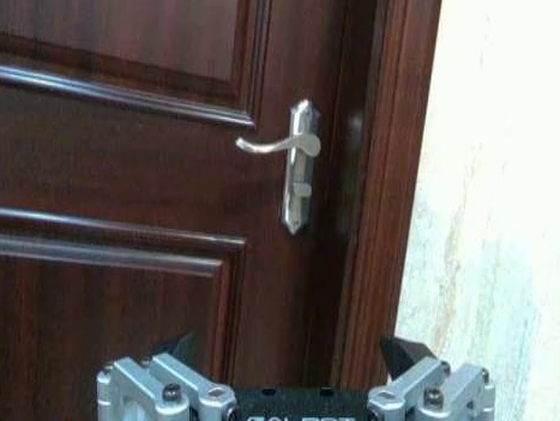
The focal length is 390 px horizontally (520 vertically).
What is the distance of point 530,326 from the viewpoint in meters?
0.581

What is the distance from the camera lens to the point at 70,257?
0.520 m

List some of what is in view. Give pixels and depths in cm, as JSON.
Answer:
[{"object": "door", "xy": [60, 162], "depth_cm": 50.3}]

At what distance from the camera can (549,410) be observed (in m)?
0.611

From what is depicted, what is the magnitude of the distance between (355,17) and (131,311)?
43.6 centimetres

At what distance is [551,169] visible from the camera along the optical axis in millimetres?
557

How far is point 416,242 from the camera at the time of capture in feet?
1.709

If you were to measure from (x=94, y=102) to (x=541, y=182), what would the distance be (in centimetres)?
61.5

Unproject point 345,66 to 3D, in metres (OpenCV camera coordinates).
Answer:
(0.092, -0.150, 0.549)

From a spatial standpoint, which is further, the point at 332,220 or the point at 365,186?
the point at 332,220

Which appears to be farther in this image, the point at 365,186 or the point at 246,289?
the point at 246,289

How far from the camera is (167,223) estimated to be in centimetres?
54.3

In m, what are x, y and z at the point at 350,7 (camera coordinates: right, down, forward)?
(0.098, -0.210, 0.545)

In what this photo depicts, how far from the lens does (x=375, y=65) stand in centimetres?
48.6

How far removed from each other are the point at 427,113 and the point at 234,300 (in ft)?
1.075

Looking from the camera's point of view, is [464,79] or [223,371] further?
[223,371]

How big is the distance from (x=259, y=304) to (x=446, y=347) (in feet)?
0.882

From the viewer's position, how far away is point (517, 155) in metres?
0.541
